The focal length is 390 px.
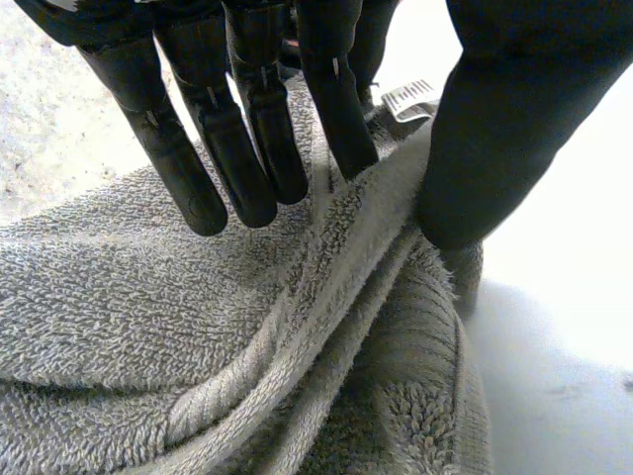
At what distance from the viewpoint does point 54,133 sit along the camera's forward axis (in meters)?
0.597

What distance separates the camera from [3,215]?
54.7 centimetres

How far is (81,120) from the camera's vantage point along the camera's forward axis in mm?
622

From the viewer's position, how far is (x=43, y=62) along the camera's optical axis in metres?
0.591

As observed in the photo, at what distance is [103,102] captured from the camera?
0.647 metres

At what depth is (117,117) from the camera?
0.661 m

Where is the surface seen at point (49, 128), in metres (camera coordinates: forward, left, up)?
(0.592, 0.412, 0.173)

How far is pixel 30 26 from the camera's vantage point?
0.585 meters

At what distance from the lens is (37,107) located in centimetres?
58.3

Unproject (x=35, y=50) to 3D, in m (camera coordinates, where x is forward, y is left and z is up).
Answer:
(0.585, 0.429, 0.289)

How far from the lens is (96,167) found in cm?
63.3
